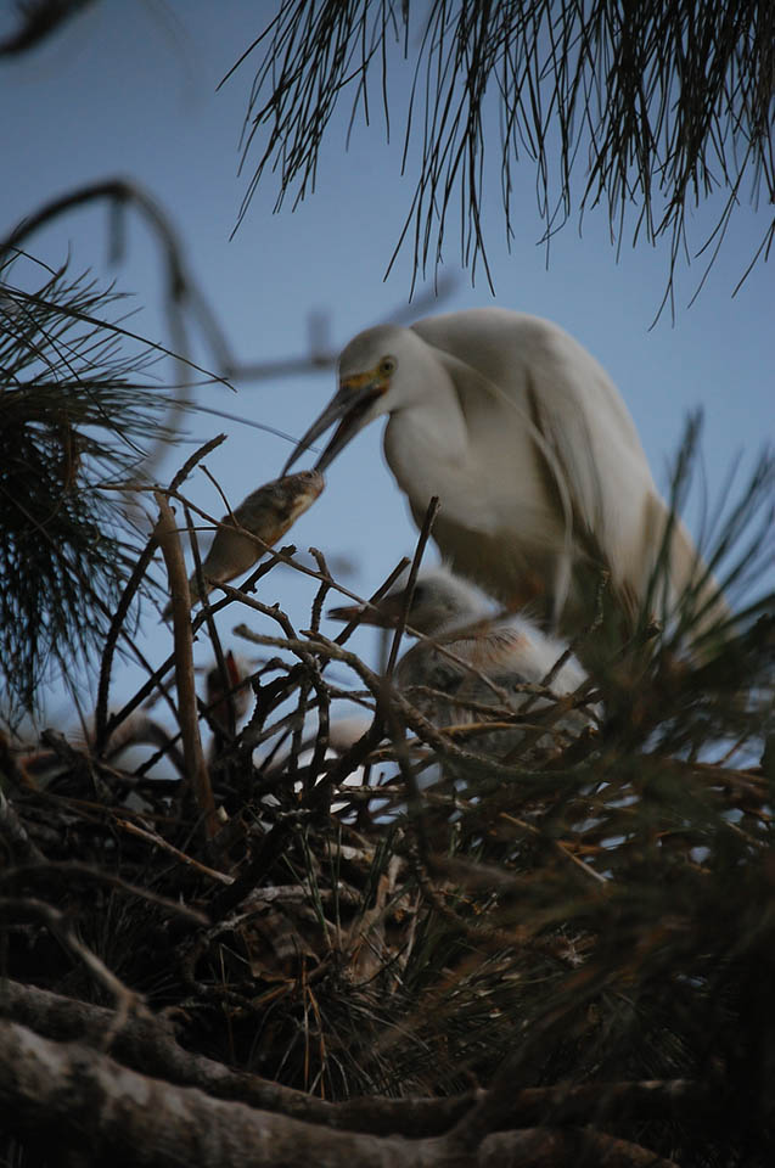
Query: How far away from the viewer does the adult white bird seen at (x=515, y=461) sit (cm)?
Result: 149.7 cm.
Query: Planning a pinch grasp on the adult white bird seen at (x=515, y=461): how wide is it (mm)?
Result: 191 mm.
